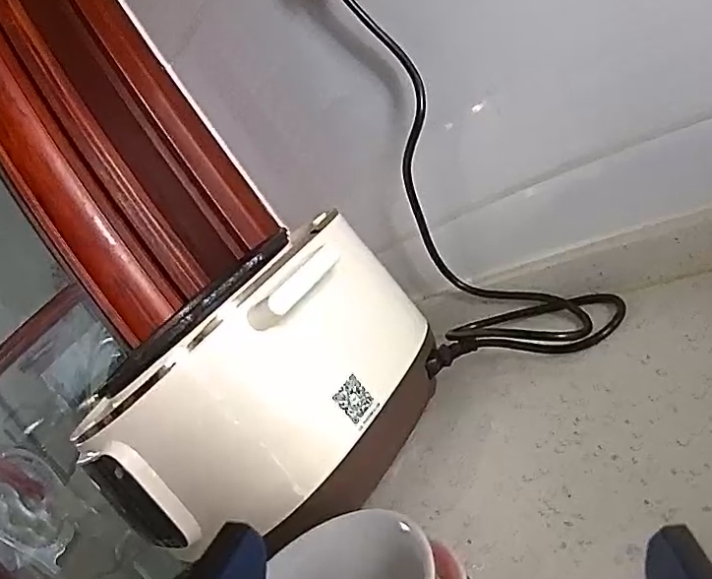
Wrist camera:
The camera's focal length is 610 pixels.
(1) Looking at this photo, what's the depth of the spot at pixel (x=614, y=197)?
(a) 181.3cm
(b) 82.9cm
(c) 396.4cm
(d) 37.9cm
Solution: (d) 37.9cm
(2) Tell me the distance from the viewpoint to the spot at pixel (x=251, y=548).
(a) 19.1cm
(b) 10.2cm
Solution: (b) 10.2cm
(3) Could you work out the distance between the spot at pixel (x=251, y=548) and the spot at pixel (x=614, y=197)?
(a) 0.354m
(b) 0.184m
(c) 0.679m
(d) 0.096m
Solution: (a) 0.354m
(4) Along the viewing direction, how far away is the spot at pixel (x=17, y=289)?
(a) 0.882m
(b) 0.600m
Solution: (b) 0.600m
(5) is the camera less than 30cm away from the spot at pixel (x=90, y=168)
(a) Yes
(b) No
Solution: (b) No
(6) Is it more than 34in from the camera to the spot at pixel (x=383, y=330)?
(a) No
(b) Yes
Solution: (a) No
